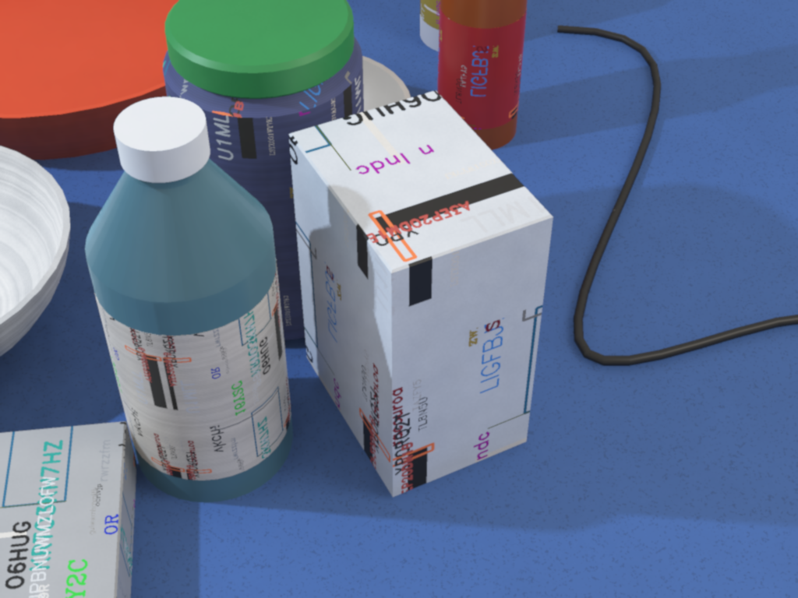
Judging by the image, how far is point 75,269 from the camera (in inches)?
22.84

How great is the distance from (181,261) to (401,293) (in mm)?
75

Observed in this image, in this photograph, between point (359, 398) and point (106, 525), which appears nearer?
point (106, 525)

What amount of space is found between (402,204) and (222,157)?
90 mm

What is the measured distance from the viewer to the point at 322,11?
1.536 ft

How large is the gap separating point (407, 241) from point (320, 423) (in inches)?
5.29

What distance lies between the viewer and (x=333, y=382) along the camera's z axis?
0.508 meters

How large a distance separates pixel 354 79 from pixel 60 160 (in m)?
0.240

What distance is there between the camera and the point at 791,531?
47.1 cm

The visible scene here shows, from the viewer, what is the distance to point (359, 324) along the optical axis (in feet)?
1.461

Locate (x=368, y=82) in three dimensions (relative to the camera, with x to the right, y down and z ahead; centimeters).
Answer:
(-1.7, -12.0, 65.3)

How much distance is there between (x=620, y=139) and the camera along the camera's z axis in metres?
0.655

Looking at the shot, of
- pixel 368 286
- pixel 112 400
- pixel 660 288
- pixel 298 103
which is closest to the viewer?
pixel 368 286

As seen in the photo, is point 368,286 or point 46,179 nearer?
point 368,286

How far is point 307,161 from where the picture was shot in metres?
0.439

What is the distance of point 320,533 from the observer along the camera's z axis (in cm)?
47.0

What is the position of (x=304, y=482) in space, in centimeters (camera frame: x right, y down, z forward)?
(-3.9, 7.6, 48.8)

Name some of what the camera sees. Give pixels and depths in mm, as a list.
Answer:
- bottle (191, 310): 404 mm
